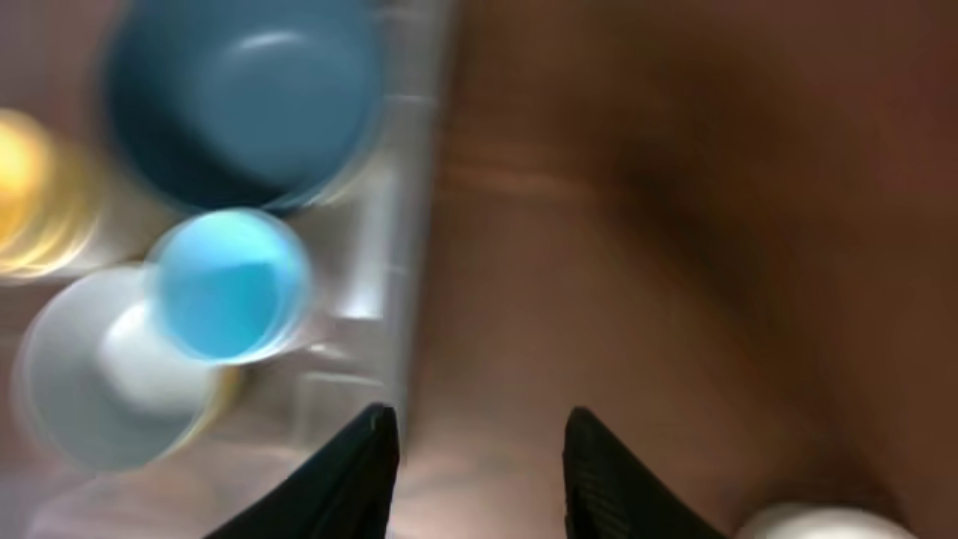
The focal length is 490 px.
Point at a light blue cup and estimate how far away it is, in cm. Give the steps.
Pixel: (234, 292)
Opposite edges: (153, 290), (311, 283)
Size in the image = √((311 - 153)² + (290 - 283)²) = 158 px
Real size ≈ 8.0 cm
Distance = focal length · real size / size in the image = 490 · 8.0 / 158 = 24.8 cm
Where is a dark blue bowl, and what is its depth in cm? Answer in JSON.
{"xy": [244, 89], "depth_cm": 33.8}
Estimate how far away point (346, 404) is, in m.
0.34
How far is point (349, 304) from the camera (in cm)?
34.7
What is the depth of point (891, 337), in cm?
32.4
